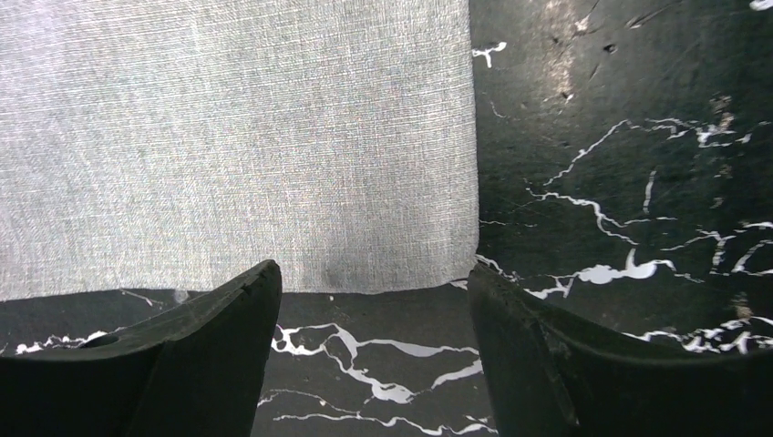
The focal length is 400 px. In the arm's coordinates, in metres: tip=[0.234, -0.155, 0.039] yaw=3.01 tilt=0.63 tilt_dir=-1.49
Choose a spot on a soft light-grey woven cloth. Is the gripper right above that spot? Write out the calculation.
Soft light-grey woven cloth: pixel (237, 132)
Spot straight below the gripper: (383, 246)
Gap right in the image ~ -0.065 m
Gap up in the image ~ 0.049 m
Image right, in the arm's axes = (cos(yaw), sin(yaw)) = (cos(3.01), sin(3.01)) = (-0.991, 0.131)
Image up, in the arm's axes = (-sin(yaw), cos(yaw)) = (-0.131, -0.991)
Move = gap right * image right + gap up * image up = -0.065 * (-0.991, 0.131) + 0.049 * (-0.131, -0.991) = (0.058, -0.057) m
Target = tip + move = (0.234, -0.155) + (0.058, -0.057) = (0.292, -0.212) m
Distance to move = sqrt(0.058**2 + (-0.057)**2) = 0.081 m
Lined up (within 0.02 m)? 0.081 >= 0.02, so no
